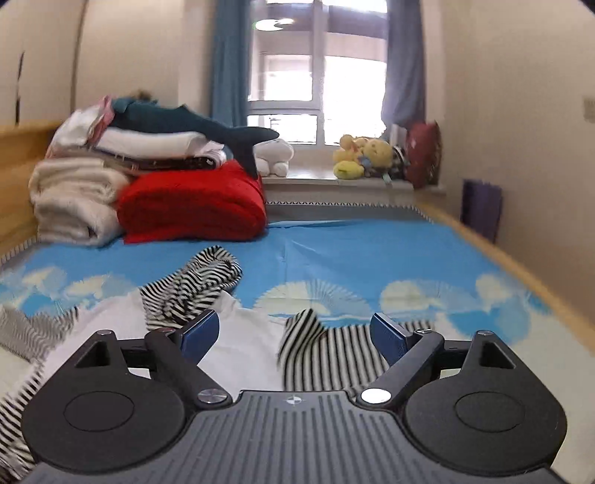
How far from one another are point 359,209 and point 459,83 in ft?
3.086

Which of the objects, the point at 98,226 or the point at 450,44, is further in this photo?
the point at 450,44

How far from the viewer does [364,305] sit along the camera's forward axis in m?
0.611

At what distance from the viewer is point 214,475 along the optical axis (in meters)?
0.033

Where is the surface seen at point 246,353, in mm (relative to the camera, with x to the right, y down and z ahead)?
(-83, 186, 454)

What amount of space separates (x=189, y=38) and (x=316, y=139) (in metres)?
1.272

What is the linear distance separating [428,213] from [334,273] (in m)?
0.754

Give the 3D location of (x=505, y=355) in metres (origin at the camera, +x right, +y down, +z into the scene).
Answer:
(0.068, 0.034, 0.064)

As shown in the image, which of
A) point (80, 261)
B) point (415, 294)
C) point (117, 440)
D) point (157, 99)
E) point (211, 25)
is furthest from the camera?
point (211, 25)

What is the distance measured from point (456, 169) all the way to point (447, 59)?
2.174 ft

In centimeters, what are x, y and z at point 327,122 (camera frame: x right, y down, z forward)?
(28.4, -103.2, 208.1)

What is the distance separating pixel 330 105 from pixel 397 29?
0.885 metres

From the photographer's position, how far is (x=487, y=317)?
51.3cm

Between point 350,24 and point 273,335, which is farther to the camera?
point 350,24

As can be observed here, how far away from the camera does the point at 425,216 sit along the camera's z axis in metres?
1.197

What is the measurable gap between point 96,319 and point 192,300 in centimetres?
23.5

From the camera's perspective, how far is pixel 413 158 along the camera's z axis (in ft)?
4.363

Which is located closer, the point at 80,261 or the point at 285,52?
the point at 80,261

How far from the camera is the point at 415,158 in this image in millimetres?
1318

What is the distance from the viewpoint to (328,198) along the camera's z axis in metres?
1.373

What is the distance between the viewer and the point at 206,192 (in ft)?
2.831

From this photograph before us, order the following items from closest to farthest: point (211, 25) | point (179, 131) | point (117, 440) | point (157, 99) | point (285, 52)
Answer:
point (117, 440)
point (179, 131)
point (157, 99)
point (211, 25)
point (285, 52)

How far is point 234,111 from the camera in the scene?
1781 millimetres
